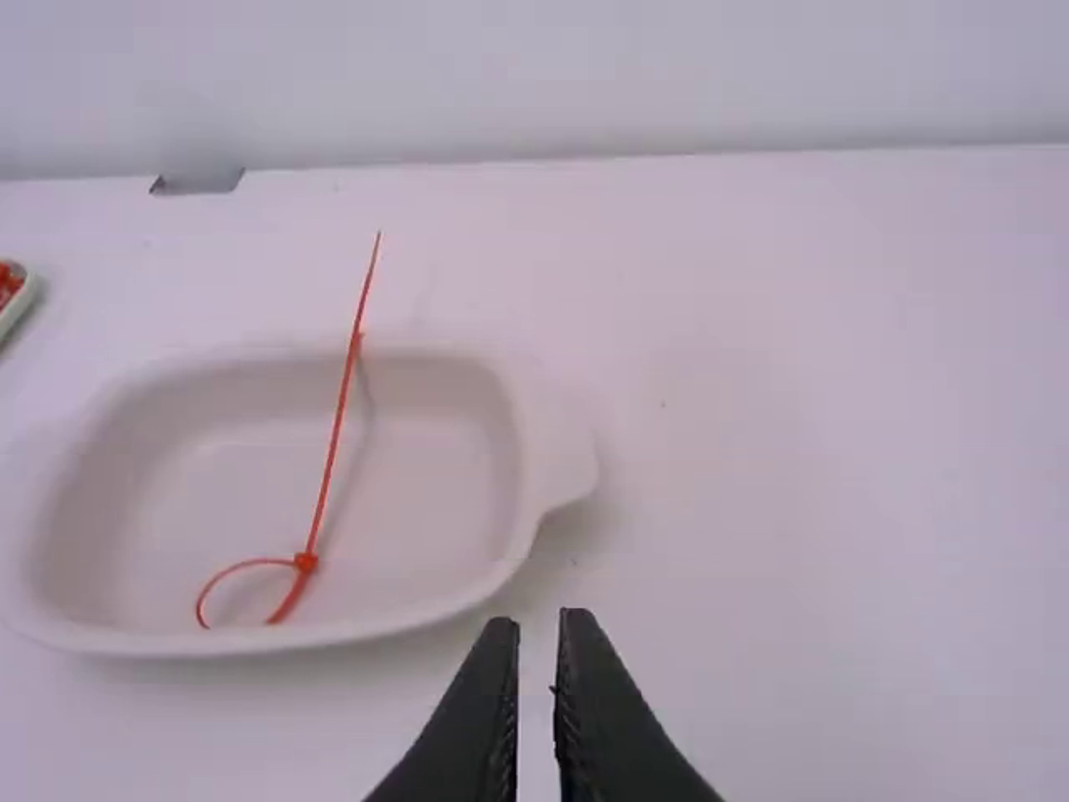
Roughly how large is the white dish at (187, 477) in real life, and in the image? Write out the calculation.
Actual size: about 21.2 cm
Opposite edges: (24, 537), (594, 453)
Size in the image = sqrt((594 - 24)^2 + (537 - 453)^2) = 576 px
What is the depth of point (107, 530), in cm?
26.7
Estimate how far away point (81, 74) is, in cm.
47.1
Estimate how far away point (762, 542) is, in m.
0.271
